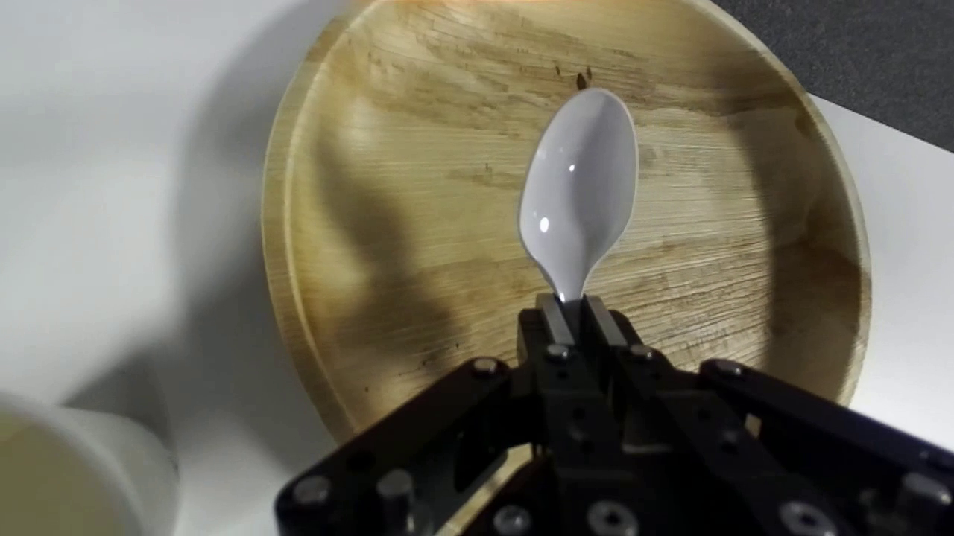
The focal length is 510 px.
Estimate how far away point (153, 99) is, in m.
0.17
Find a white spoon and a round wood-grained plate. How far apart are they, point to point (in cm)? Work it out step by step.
White spoon: pixel (581, 175), depth ≈ 16.8 cm
Round wood-grained plate: pixel (700, 178), depth ≈ 24.3 cm
Gap in the image plane ≈ 7.4 cm
Depth gap = 24.3 - 16.8 = 7.5 cm
Total distance = √(gap in the image plane² + depth gap²) = √(7.4² + 7.5²) = 10.5 cm
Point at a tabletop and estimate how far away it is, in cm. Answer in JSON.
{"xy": [89, 186], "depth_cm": 16.3}
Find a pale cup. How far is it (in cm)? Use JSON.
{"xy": [145, 476], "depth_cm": 14.5}
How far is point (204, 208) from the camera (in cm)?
17.3
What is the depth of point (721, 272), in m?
0.24
